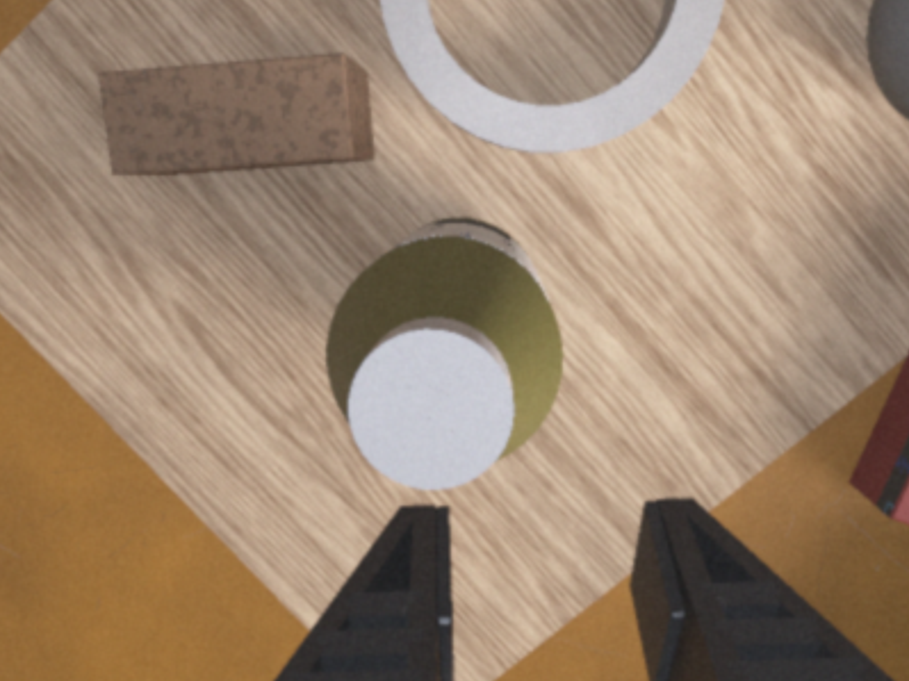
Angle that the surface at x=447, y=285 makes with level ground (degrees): 64
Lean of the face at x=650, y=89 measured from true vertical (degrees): 90
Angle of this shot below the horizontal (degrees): 79
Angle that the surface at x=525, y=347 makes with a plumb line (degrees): 26
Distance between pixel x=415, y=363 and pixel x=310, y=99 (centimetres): 12
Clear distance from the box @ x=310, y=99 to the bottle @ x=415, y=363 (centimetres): 3
